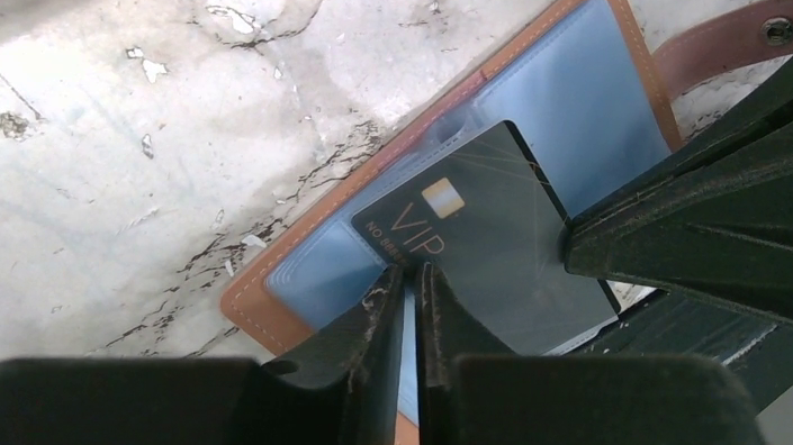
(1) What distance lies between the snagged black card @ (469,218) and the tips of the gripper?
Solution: around 2.5cm
